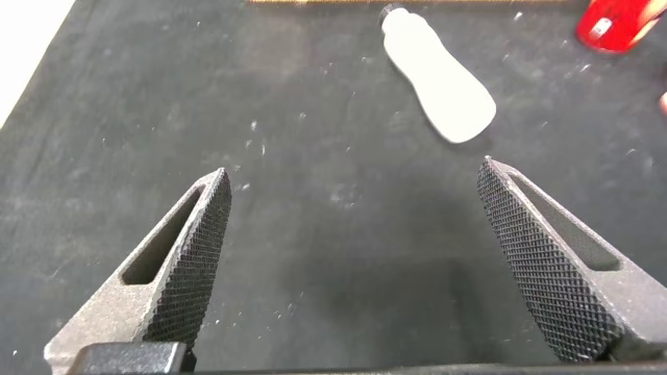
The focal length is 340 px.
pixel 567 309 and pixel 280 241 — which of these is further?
pixel 280 241

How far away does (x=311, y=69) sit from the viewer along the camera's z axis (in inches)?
12.60

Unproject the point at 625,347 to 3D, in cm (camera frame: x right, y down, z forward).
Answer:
(5.8, 3.1, 6.5)

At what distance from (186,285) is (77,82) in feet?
1.072

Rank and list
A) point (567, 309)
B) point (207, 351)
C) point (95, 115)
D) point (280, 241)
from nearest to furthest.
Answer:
point (567, 309), point (207, 351), point (280, 241), point (95, 115)

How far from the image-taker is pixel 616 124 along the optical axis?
0.283 meters

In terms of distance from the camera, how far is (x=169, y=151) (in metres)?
0.271

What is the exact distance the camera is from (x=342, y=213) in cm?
24.2

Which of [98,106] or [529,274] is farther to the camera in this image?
[98,106]

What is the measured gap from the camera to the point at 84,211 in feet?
0.794

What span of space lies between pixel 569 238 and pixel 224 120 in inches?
10.28

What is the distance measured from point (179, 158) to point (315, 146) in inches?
4.26

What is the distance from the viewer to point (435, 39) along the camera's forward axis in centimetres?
29.0

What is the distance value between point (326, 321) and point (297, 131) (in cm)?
15.2

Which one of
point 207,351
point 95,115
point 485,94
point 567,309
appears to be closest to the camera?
point 567,309

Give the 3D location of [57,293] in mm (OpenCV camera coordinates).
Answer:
(-170, 67, 210)

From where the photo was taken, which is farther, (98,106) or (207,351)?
(98,106)

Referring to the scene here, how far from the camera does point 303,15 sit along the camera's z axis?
364mm

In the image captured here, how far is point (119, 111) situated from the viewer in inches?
11.59

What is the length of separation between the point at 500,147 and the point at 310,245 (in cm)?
17.3

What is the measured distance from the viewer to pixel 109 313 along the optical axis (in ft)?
0.226

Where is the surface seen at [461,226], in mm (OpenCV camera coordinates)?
(94, 28, 236)

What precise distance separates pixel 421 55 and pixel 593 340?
264 mm
